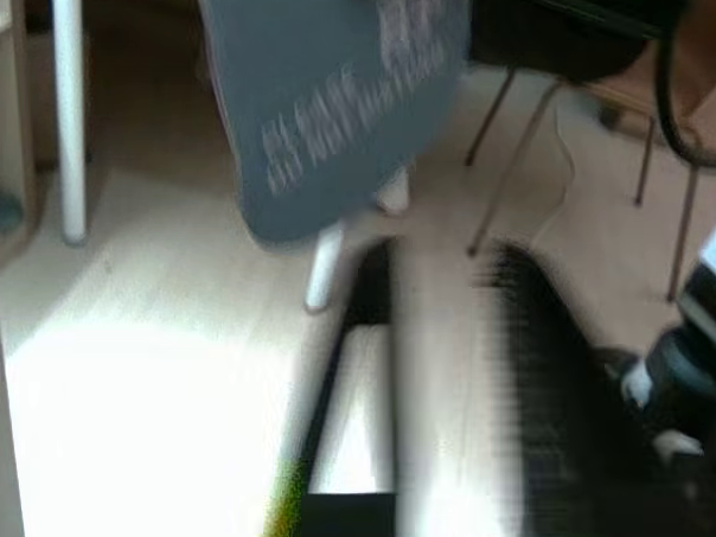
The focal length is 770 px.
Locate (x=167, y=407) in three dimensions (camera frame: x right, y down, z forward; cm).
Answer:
(-30.3, 22.1, 121.5)

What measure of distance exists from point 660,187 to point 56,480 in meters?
1.709

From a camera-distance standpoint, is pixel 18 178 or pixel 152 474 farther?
pixel 18 178

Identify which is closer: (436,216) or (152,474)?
(152,474)

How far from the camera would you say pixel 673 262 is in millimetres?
1851

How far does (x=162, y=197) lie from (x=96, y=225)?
163 mm

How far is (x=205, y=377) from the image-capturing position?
4.191 ft

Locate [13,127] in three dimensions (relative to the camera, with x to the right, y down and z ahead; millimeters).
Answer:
(-573, -233, 1286)

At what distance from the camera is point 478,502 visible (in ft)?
3.969

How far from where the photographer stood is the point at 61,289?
4.435ft

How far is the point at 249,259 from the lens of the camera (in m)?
1.527

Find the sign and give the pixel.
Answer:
[330,76]

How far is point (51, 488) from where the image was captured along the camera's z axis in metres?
1.068

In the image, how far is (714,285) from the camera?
1.645 feet

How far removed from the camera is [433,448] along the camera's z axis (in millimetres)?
1267

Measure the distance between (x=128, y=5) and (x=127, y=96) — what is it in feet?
1.705

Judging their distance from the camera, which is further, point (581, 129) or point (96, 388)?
point (581, 129)

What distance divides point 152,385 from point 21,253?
387 mm
